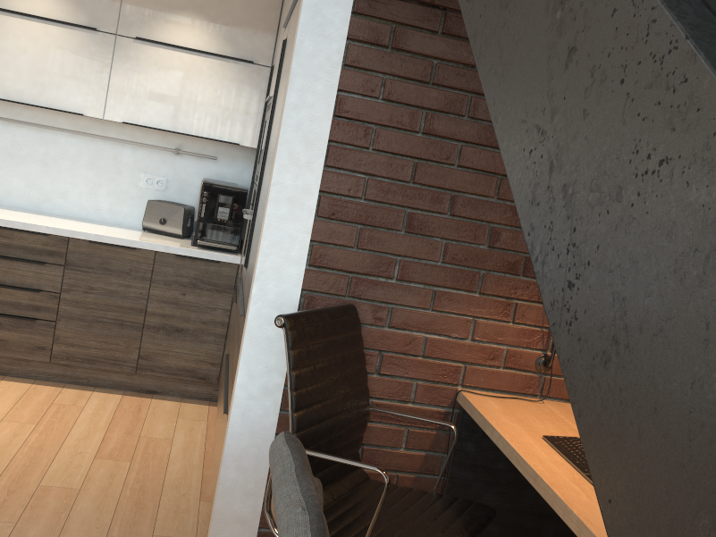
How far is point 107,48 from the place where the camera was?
4.39 metres

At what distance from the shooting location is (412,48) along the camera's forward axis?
258cm

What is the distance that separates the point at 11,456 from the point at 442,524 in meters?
2.00

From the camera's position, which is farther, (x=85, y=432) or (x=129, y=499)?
(x=85, y=432)

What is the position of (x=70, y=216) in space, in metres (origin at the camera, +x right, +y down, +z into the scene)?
(-1.72, -0.31, 4.79)

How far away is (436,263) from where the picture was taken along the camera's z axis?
2.71 meters

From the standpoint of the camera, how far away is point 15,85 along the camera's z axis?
14.3 ft

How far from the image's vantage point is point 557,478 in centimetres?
203

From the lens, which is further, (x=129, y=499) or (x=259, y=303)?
(x=129, y=499)

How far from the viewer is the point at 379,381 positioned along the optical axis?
8.95 feet

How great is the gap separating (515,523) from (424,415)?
20.9 inches

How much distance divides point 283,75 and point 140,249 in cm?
174

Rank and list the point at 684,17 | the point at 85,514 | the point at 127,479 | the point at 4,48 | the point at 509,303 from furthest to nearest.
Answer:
the point at 4,48, the point at 127,479, the point at 85,514, the point at 509,303, the point at 684,17

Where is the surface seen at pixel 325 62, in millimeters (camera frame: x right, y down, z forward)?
(-104, -666, 2541)

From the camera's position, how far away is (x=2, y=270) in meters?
4.22

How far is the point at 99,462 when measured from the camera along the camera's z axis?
3465 mm

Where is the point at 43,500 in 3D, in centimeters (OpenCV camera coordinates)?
(-118, 87, 304)

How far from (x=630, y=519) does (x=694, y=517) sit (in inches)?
2.7

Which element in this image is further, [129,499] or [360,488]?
[129,499]

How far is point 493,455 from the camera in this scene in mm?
2808

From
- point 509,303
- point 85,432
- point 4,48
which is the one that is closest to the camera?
point 509,303

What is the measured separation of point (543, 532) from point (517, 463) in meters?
0.85

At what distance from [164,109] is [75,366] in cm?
151
